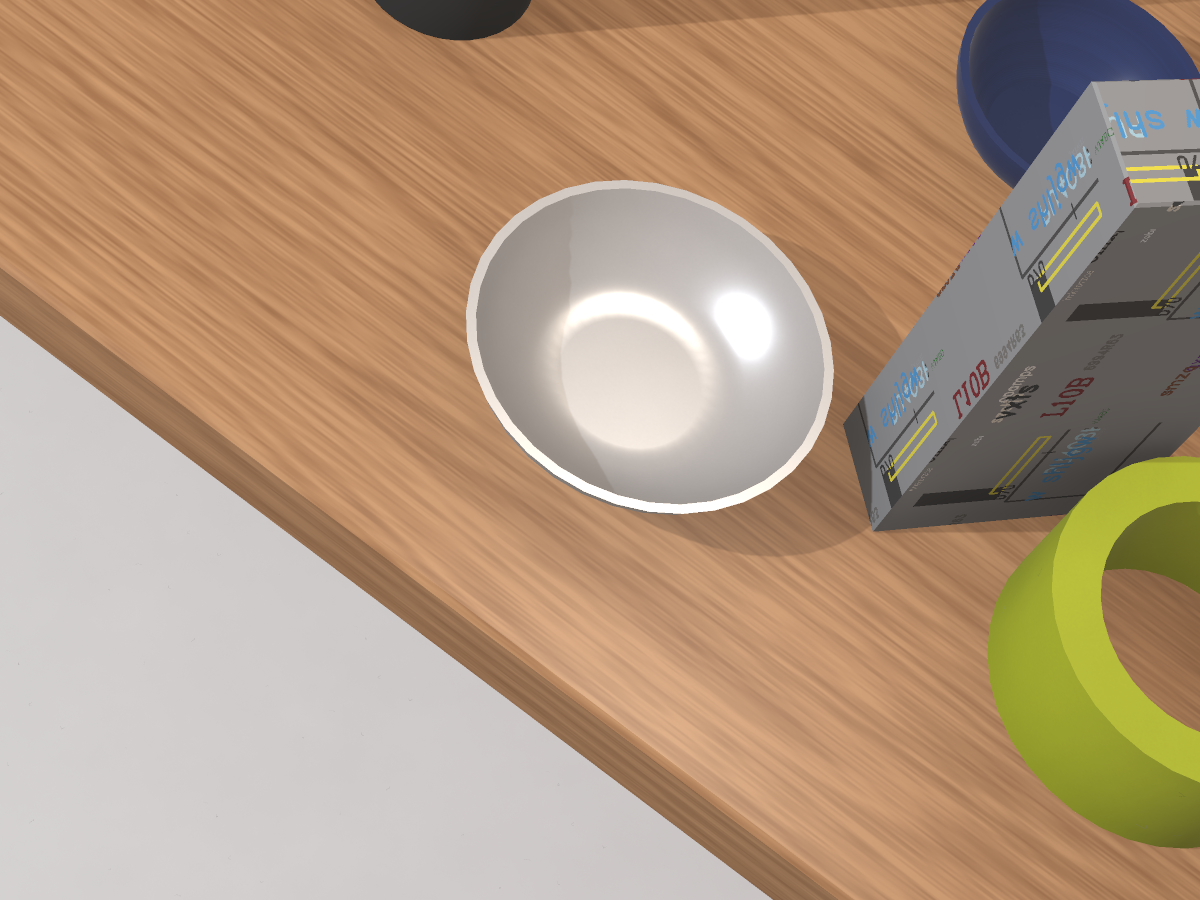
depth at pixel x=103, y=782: 156.8 cm
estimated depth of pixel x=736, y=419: 78.0 cm
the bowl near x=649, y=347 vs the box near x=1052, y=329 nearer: the box
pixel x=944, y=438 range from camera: 73.0 cm
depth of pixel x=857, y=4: 87.8 cm
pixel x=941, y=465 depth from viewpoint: 74.5 cm
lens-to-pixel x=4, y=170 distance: 76.2 cm
